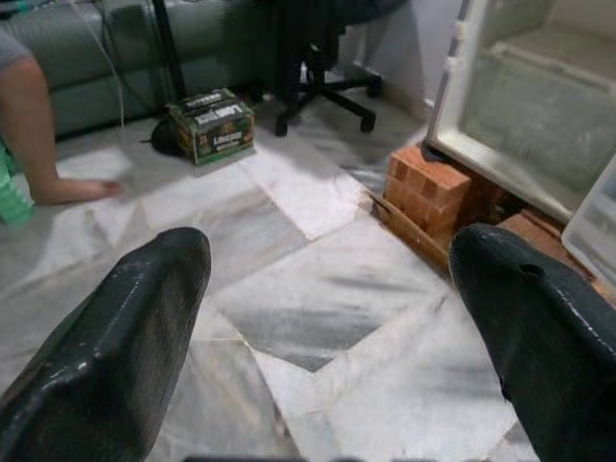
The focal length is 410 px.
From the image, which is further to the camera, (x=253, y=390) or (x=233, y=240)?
(x=233, y=240)

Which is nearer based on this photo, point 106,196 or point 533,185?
point 533,185

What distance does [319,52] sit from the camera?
1.17 metres

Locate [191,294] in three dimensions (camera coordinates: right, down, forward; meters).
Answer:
(-0.025, 0.014, 0.087)

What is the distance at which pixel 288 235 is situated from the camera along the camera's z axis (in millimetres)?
1116

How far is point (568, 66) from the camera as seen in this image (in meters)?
0.82

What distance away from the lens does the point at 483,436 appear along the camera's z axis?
29.74 inches

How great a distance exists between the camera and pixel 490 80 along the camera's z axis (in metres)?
0.95

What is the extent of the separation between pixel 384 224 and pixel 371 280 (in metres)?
0.21

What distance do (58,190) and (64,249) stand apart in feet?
0.65

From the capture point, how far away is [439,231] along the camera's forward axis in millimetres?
1074

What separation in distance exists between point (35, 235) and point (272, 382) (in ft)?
2.60

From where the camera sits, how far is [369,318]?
3.063 feet

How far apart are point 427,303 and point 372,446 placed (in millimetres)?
356

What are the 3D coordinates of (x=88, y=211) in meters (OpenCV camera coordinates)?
(-0.643, -0.058, 1.176)

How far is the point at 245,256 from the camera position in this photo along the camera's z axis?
1062 mm

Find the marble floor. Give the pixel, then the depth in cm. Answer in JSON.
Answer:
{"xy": [316, 289], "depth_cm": 98.8}

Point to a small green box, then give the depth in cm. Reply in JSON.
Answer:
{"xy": [215, 123], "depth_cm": 126.8}

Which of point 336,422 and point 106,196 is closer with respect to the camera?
point 336,422
